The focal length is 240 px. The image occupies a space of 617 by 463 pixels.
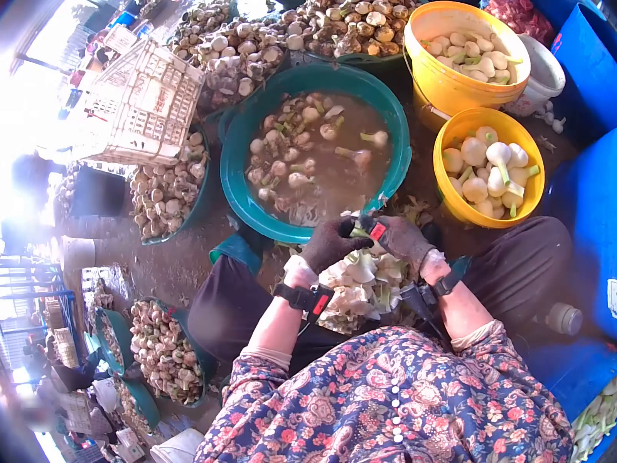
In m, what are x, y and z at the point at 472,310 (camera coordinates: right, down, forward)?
(0.248, 0.119, 0.285)

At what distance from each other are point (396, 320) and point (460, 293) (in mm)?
289

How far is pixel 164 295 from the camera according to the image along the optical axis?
3.444 ft

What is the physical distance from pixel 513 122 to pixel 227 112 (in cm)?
80.1

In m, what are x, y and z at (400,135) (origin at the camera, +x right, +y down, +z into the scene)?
(0.233, -0.249, 0.543)

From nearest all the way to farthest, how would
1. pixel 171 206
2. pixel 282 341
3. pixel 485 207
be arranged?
pixel 282 341 → pixel 485 207 → pixel 171 206

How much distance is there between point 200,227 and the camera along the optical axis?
961 mm

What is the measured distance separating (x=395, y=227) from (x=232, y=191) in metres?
0.51

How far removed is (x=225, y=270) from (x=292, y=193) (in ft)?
0.94

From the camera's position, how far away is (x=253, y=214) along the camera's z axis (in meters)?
0.68

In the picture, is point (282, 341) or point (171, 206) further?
point (171, 206)

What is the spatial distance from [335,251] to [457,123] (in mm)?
395

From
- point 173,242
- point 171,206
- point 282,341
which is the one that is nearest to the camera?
point 282,341

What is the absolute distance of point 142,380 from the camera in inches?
52.71

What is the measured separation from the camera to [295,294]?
0.37 m

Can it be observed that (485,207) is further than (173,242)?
No

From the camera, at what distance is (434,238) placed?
0.61 m

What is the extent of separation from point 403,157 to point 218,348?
0.61m

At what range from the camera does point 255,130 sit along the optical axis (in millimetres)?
734

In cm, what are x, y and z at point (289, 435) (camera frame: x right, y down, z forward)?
(-2.1, 18.3, 15.6)

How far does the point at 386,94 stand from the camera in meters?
0.53

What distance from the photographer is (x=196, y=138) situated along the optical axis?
2.457 feet
